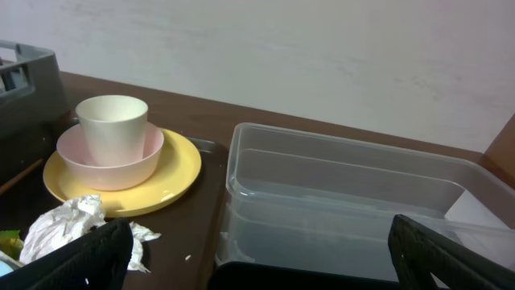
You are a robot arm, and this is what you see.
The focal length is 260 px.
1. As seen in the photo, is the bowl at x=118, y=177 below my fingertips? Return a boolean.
false
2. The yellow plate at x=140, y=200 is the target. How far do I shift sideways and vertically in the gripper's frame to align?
13.7 cm left, 11.7 cm down
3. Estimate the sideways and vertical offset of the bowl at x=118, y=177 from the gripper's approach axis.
15.7 cm left, 8.7 cm down
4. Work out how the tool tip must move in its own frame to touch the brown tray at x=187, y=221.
7.9 cm left, 13.3 cm down, 16.1 cm forward
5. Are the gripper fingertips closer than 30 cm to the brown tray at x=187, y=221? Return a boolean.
true
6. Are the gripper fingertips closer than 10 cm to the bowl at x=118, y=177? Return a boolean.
false
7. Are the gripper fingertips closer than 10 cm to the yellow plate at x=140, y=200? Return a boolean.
false
